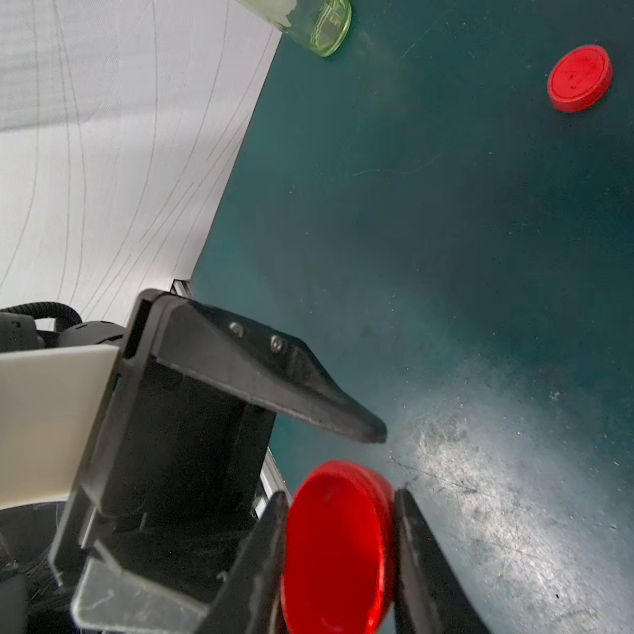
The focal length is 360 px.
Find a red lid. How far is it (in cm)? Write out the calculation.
Pixel: (579, 78)
Endpoints: (567, 54), (593, 104)
Span in the image = √((593 − 567)² + (104 − 54)²) = 56 px
Physical span ≈ 3.7 cm
Distance from the camera = focal length × physical span ÷ span in the image = 360 × 3.7 ÷ 56 = 23.8 cm
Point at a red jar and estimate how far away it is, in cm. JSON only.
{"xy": [338, 548], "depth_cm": 8.7}
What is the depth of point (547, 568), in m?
0.21
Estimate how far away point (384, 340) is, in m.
0.32
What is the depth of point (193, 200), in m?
0.57
